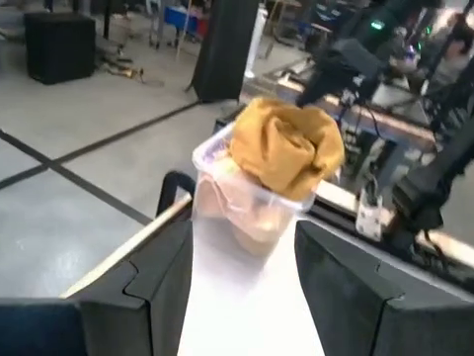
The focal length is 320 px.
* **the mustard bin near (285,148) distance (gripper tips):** 35.4 centimetres.
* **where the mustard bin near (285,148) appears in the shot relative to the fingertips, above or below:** Above.
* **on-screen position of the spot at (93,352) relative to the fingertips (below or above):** Below.
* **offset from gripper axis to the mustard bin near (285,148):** Right: 8.3 centimetres and down: 5.5 centimetres.
